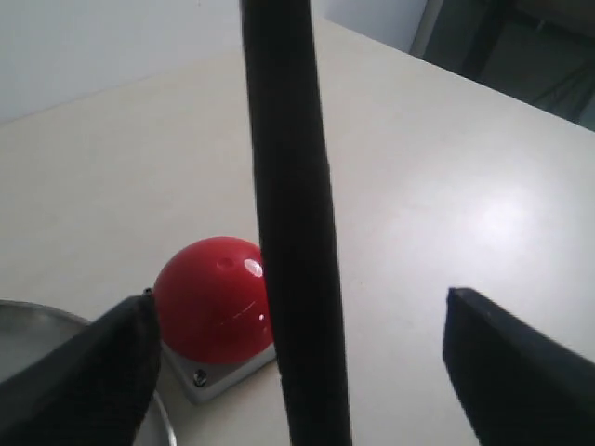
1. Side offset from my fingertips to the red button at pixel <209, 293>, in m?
I'd say 0.054 m to the left.
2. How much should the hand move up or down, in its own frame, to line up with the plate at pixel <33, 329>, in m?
It's 0.112 m down in the gripper's frame.
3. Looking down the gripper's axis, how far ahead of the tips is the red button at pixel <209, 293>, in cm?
Estimated 13.8 cm.
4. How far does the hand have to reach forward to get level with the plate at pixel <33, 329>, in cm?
About 15.4 cm along the axis.
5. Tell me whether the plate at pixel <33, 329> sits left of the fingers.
Yes.
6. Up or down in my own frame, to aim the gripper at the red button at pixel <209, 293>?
Move down.
